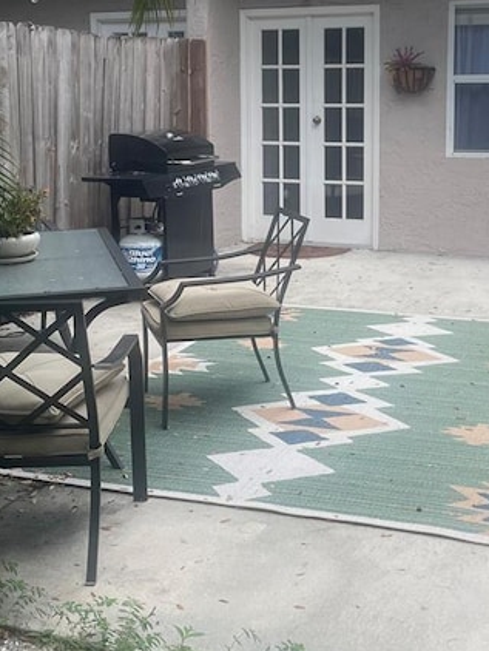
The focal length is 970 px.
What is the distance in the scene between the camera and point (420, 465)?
3.87m

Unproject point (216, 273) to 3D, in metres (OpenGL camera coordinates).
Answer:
(-0.21, 0.40, -7.52)

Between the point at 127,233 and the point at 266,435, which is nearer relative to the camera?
the point at 266,435

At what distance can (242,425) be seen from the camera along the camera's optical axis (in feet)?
14.4

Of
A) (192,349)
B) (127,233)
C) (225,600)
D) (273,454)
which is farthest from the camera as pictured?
(127,233)

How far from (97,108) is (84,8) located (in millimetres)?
2442

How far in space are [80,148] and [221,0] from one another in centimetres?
225

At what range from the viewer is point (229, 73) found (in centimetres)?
874

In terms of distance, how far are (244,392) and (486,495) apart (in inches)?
63.2

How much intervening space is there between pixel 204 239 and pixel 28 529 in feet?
13.9

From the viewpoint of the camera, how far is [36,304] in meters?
3.13

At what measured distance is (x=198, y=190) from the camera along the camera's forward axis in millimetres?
7282

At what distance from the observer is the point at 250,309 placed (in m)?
4.42

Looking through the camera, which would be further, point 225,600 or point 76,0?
point 76,0

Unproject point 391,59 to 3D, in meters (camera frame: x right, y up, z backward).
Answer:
(1.29, 2.36, -8.36)

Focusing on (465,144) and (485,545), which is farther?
(465,144)

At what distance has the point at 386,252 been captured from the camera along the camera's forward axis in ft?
28.7

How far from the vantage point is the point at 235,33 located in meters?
8.82

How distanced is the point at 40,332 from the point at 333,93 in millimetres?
6140

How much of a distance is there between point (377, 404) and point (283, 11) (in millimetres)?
5222

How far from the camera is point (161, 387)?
16.3ft

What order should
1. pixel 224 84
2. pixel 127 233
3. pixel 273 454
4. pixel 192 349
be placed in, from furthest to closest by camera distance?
pixel 224 84 → pixel 127 233 → pixel 192 349 → pixel 273 454

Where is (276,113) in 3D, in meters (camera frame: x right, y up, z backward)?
(0.30, 1.99, -8.98)
